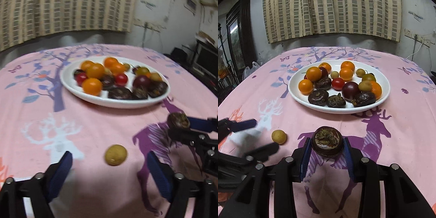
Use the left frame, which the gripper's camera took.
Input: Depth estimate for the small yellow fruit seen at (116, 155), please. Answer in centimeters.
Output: 12.9 cm.
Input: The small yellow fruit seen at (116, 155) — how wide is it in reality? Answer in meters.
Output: 0.028 m.
